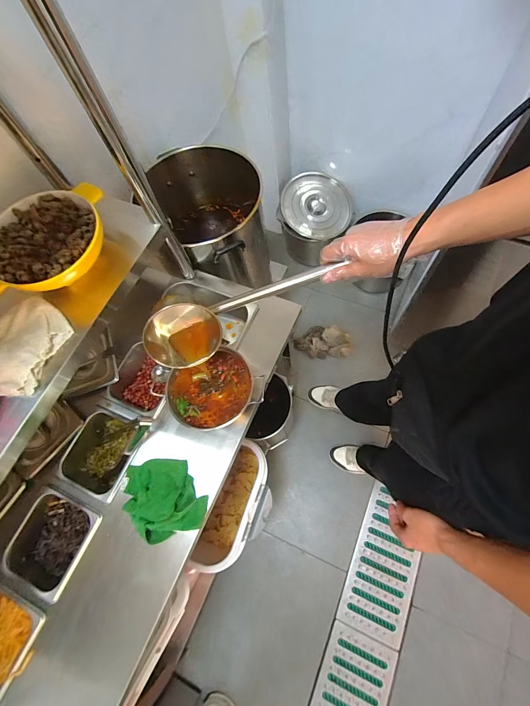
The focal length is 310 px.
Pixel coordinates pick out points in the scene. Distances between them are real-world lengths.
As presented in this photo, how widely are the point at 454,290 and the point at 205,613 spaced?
175.2 cm

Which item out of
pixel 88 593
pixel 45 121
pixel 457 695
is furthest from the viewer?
pixel 457 695

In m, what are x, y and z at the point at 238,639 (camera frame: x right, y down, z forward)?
(-0.093, 1.076, 1.123)

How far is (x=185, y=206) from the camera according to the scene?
3.413ft

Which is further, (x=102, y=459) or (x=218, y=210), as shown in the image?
(x=218, y=210)

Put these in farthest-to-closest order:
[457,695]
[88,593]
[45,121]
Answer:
[457,695], [45,121], [88,593]

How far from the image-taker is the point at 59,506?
706 mm

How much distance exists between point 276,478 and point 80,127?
130.0 cm

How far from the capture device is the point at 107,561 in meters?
0.614

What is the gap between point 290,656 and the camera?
1.104m

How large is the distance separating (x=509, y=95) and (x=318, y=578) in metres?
1.851

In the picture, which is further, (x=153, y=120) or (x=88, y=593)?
(x=153, y=120)

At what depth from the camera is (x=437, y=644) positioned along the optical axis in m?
1.065

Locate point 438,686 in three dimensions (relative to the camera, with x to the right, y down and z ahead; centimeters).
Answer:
(61.8, 118.6, 102.6)

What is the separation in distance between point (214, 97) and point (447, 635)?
2.128 meters

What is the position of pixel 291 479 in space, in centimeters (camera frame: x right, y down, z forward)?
(12.0, 55.7, 132.4)

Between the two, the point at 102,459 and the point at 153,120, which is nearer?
the point at 102,459

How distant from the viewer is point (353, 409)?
4.042ft

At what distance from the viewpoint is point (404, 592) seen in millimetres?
1127

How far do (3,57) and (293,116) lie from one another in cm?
104.2

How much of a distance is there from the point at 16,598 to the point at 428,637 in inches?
51.44

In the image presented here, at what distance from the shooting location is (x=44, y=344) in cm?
57.3

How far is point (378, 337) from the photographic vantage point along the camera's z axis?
4.736 ft
